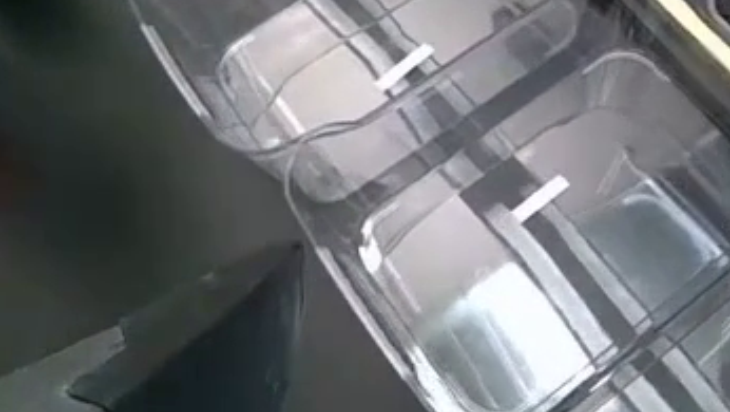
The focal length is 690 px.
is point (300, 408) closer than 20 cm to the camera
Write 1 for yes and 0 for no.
0
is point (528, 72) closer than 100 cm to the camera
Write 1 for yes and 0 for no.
1
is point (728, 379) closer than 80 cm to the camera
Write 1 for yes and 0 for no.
1
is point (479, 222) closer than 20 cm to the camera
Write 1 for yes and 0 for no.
0
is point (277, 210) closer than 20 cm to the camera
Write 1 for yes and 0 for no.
0
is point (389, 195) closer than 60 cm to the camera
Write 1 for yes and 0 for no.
1
